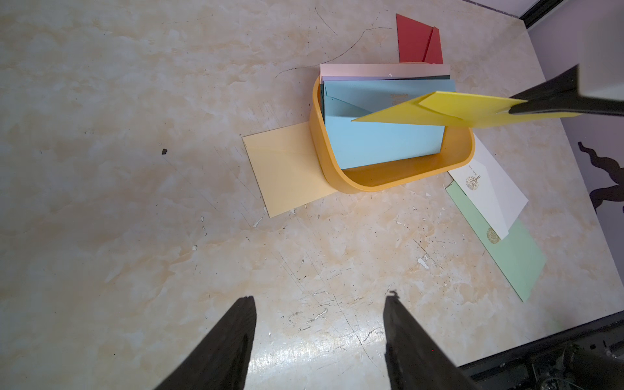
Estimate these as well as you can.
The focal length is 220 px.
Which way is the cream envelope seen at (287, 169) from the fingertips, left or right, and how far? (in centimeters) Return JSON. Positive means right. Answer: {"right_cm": -3.8}
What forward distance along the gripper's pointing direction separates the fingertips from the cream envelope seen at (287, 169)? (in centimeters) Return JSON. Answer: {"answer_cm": 22.2}
